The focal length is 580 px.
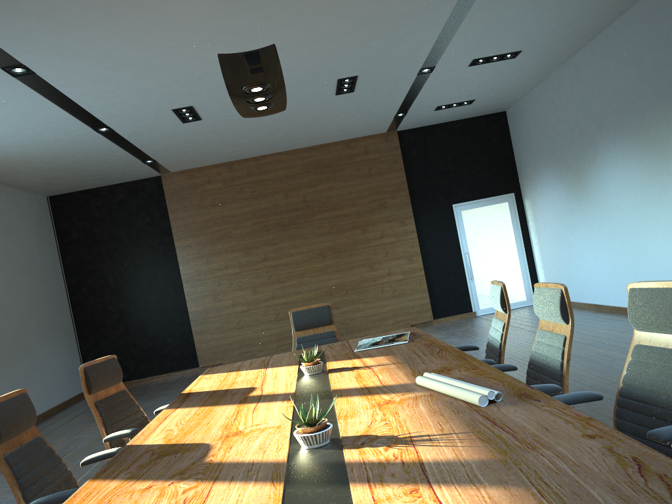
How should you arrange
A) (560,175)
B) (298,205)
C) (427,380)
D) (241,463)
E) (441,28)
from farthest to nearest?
1. (298,205)
2. (560,175)
3. (441,28)
4. (427,380)
5. (241,463)

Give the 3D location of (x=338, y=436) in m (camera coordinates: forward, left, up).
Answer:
(2.19, -0.01, -0.59)

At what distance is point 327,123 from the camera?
30.6ft

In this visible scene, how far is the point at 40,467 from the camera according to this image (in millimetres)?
2846

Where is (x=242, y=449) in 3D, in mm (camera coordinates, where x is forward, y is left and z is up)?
(2260, 364, -662)

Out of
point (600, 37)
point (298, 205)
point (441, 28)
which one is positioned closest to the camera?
point (441, 28)

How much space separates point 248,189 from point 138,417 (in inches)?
281

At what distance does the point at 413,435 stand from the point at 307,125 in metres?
7.81

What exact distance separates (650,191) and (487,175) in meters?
4.17

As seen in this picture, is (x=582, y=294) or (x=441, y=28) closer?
(x=441, y=28)

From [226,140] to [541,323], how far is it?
696 centimetres

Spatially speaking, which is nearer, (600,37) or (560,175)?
(600,37)

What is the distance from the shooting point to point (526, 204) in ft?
35.8

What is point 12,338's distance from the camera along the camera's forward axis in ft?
27.9

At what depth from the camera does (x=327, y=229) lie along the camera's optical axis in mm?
10780

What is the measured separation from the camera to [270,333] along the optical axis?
1075 centimetres

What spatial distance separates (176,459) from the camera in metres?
2.29

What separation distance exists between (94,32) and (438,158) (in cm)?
731

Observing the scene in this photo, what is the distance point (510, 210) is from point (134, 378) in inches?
303

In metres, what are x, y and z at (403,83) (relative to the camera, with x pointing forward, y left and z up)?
(7.93, -0.93, 2.67)

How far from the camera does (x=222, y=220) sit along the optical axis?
10692 mm

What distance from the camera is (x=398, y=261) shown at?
10846 mm
